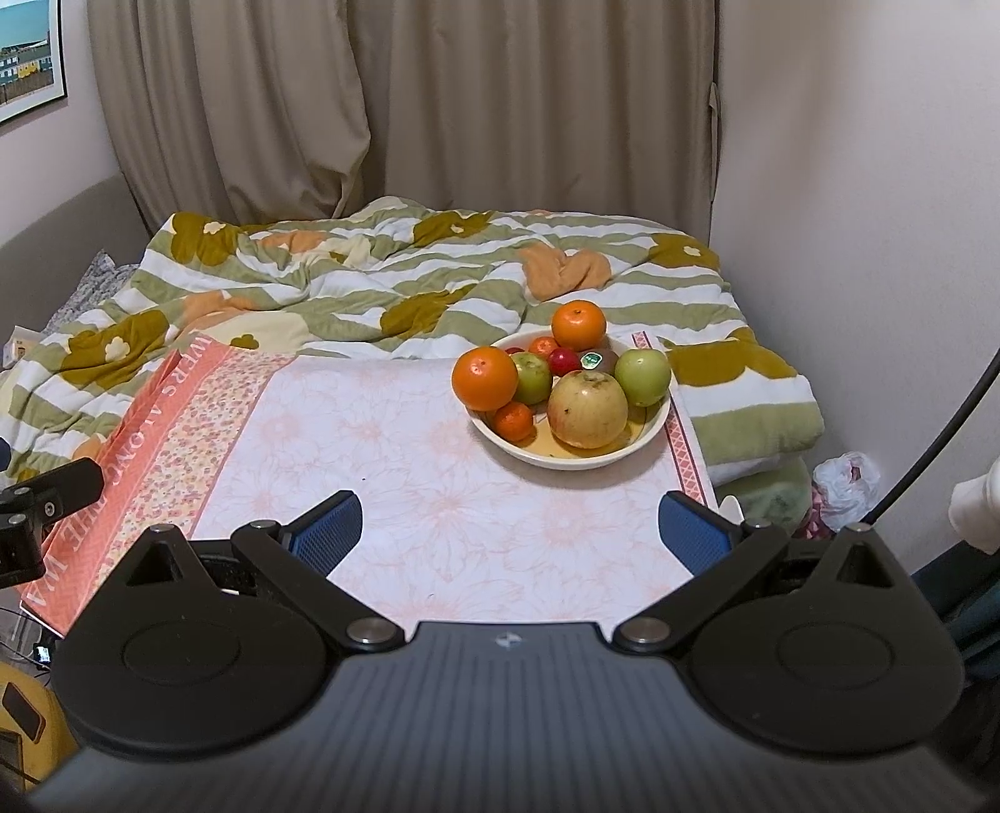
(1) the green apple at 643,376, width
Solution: Close to 53 mm.
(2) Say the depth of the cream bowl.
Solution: Estimated at 378 mm.
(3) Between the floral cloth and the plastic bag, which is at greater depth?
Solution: The plastic bag is the more distant one.
